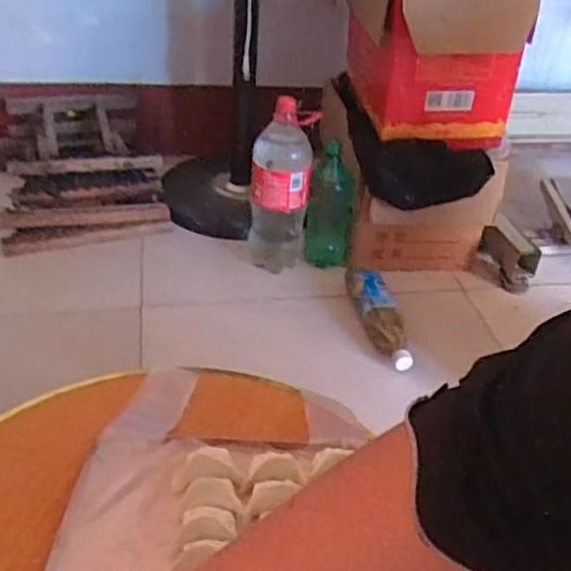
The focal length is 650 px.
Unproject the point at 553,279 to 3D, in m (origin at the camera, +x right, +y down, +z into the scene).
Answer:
(0.553, -0.012, 1.329)

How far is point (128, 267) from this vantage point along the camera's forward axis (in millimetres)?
1232

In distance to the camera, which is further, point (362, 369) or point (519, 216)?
point (519, 216)

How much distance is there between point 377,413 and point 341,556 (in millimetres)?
629

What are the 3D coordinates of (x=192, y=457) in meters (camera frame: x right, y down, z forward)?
(-0.086, 0.161, 0.613)

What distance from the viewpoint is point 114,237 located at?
1.270 m

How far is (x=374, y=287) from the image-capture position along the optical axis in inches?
43.89

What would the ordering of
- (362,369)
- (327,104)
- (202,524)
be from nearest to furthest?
(202,524)
(362,369)
(327,104)

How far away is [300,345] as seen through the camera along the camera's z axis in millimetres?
1066

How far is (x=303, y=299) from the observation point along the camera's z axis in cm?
119.0

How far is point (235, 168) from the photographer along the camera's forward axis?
1.565 meters

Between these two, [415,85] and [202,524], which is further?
[415,85]

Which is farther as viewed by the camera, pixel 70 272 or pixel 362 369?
pixel 70 272

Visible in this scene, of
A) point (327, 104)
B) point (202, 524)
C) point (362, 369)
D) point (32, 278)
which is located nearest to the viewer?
point (202, 524)

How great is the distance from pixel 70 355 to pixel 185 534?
0.539 meters

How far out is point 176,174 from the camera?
1.465 meters

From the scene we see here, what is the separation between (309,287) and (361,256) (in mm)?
130

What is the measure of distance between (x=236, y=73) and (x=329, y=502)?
1.205m

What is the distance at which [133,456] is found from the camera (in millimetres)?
635

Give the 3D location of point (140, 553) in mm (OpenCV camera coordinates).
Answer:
(-124, 229, 565)

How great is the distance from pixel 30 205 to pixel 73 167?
0.110 m

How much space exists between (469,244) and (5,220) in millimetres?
880

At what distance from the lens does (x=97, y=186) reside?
125.6 cm
